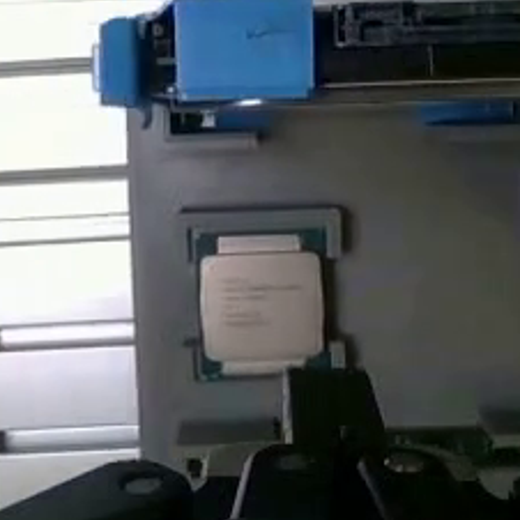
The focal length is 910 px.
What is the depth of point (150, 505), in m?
0.10
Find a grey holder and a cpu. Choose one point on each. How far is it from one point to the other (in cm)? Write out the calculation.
Grey holder: at (486, 270), depth ≈ 32.3 cm
Cpu: at (261, 304), depth ≈ 31.0 cm
Difference in the image plane ≈ 8.1 cm
Depth difference = 32.3 − 31.0 = 1.3 cm
Distance = √(difference in the image plane² + depth difference²) = √(8.1² + 1.3²) = 8.2 cm
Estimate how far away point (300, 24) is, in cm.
16.8
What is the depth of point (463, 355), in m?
0.32
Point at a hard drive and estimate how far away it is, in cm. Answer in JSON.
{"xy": [406, 40], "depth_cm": 17.3}
